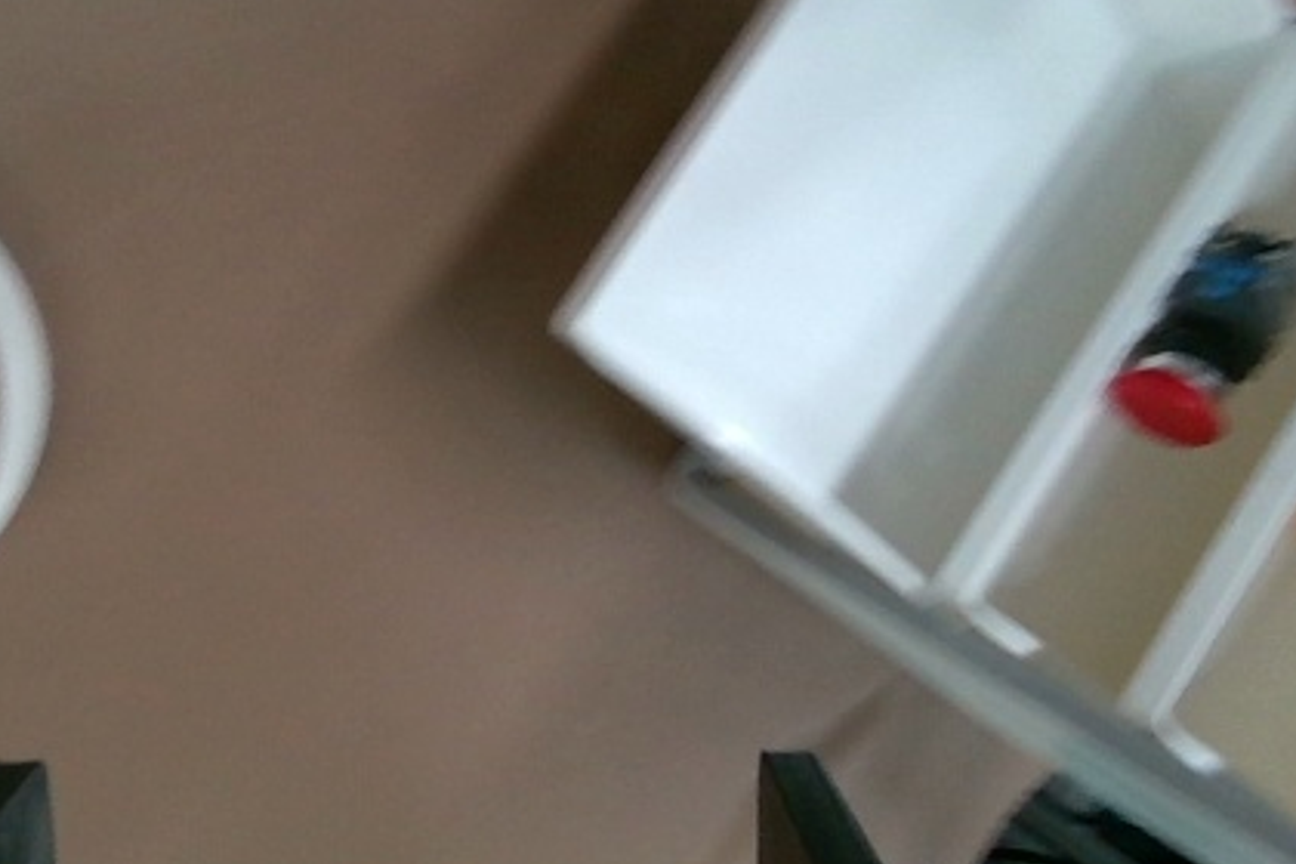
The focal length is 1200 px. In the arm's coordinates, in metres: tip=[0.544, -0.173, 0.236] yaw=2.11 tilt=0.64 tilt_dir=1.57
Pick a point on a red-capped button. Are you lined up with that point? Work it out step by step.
Red-capped button: at (1161, 396)
Spot straight below the gripper: (17, 290)
Gap right in the image ≈ 0.326 m
Gap up in the image ≈ -0.059 m
Image right, in the arm's axes = (cos(yaw), sin(yaw)) = (cos(2.11), sin(2.11)) = (-0.513, 0.858)
Image up, in the arm's axes = (-sin(yaw), cos(yaw)) = (-0.858, -0.513)
Move = gap right × image right + gap up × image up = 0.326 × (-0.513, 0.858) + (-0.059) × (-0.858, -0.513) = (-0.117, 0.310) m
Goal = tip + move = (0.544, -0.173) + (-0.117, 0.310) = (0.427, 0.137) m
Distance to move = √((-0.117)² + 0.310²) = 0.331 m
Lined up (within 0.02 m)? 0.331 ≥ 0.02, so no
